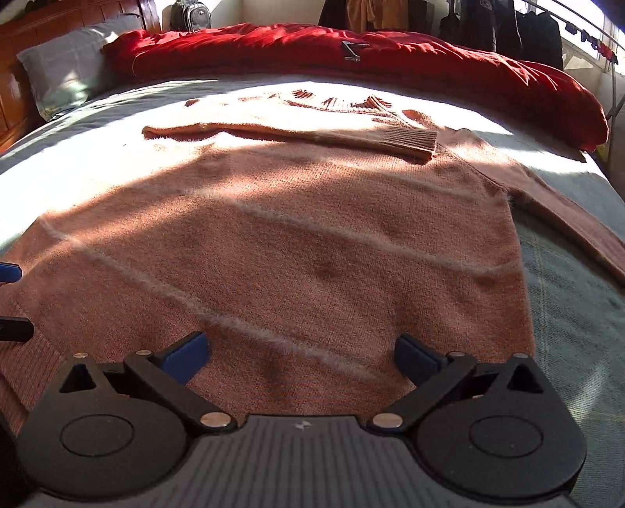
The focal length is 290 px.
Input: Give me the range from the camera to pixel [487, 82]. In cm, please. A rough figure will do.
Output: 49 centimeters
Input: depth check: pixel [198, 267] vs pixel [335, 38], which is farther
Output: pixel [335, 38]
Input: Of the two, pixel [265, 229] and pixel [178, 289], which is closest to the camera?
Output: pixel [178, 289]
